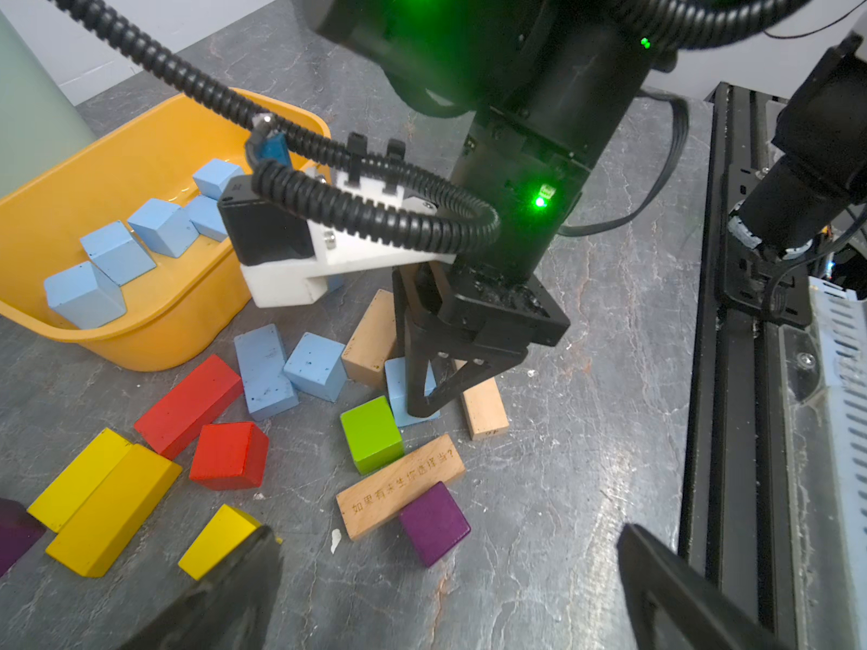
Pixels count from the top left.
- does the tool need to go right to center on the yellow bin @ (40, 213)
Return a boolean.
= False
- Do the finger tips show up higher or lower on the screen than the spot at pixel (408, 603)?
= Higher
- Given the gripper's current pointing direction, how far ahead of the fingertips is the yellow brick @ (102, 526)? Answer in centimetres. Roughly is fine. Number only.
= 7
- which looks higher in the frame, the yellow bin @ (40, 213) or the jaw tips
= The yellow bin @ (40, 213)
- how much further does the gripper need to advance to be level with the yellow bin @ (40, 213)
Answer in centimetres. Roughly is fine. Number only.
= 21
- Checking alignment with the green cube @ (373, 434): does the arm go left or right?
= left
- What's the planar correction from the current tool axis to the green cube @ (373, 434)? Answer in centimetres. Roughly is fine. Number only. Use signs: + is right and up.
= [-4, -6]
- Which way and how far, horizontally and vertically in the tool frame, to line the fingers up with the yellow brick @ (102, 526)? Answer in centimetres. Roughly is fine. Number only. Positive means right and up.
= [-19, -9]
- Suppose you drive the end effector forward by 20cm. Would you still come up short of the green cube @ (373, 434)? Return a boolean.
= False
